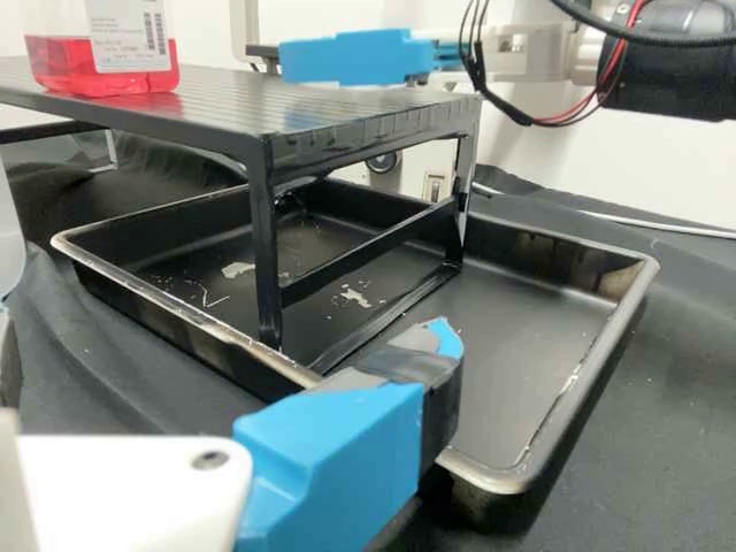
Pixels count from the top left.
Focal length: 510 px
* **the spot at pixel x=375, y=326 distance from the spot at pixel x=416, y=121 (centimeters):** 14.1
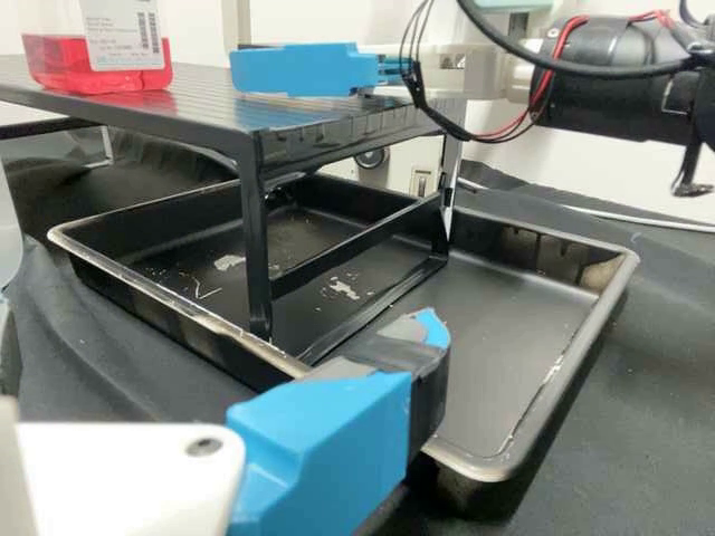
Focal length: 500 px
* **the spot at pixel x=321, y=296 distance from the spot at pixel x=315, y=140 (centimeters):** 16.3
